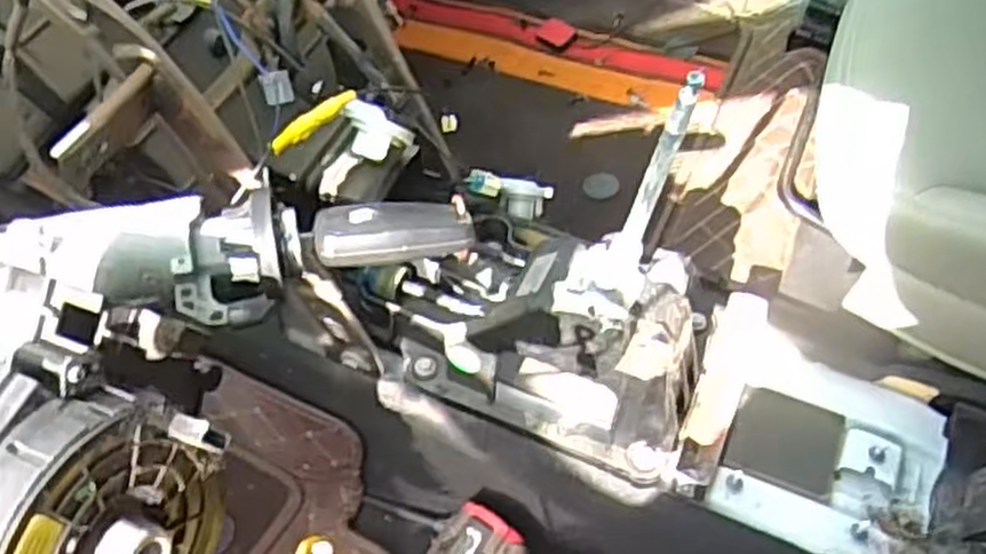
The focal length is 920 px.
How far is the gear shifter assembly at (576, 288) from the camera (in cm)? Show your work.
Edges: (671, 107), (671, 486)
True size ≈ 26.5 cm
Size in the image = 486 − 107 = 379 px
Depth = focal length × true size / size in the image = 920 × 26.5 / 379 = 64.3 cm
